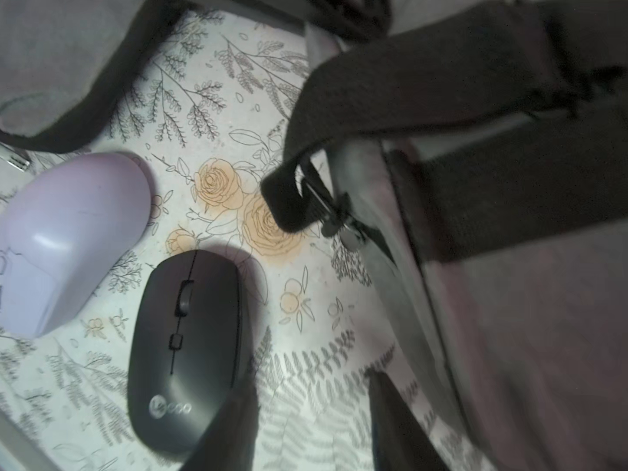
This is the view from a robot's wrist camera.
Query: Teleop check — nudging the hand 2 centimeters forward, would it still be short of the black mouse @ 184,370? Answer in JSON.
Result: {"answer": true}
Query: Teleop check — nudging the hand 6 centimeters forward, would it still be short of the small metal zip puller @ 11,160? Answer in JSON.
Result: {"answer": true}
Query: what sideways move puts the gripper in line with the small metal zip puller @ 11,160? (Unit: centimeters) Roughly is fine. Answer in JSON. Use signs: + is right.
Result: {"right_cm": -20}
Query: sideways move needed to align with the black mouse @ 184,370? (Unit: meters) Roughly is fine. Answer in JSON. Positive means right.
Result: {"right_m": -0.06}
